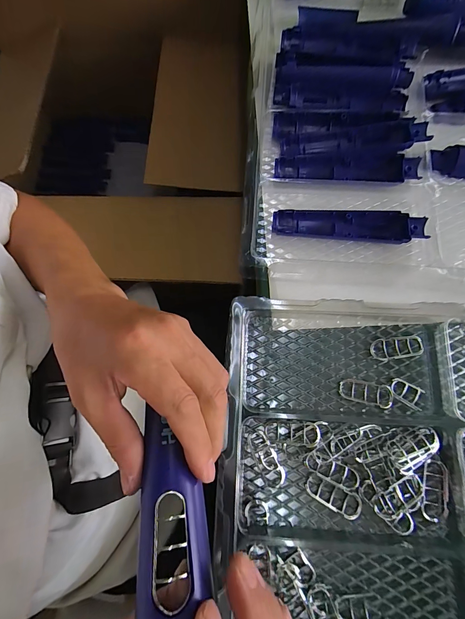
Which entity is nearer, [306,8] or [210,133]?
[306,8]

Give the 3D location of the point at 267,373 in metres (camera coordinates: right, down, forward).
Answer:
(0.037, 0.068, 0.316)

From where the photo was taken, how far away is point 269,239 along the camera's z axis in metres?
0.358

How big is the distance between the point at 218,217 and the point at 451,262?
0.355m

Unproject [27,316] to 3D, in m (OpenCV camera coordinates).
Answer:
(-0.195, 0.007, 0.283)

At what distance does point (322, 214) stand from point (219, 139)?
699 mm

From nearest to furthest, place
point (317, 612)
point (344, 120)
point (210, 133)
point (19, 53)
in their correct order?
1. point (317, 612)
2. point (344, 120)
3. point (19, 53)
4. point (210, 133)

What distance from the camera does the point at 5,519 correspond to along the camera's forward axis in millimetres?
229

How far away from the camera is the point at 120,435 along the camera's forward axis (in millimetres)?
180

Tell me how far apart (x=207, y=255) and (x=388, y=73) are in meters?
0.372

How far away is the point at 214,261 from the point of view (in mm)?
580

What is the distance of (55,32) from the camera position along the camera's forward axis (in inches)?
23.64

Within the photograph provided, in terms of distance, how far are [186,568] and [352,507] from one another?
196 millimetres

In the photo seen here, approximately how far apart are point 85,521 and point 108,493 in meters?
0.026

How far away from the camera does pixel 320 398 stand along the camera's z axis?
1.011 ft

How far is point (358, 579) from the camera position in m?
0.268

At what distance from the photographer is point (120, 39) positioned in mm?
638

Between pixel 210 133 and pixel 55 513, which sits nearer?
pixel 55 513

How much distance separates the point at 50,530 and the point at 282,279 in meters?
0.323

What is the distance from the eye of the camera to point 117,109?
0.733 meters

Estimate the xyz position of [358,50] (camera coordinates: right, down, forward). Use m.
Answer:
(0.162, -0.335, 0.385)

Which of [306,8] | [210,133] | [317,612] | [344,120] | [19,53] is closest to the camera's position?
[317,612]

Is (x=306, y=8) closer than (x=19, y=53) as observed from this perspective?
Yes
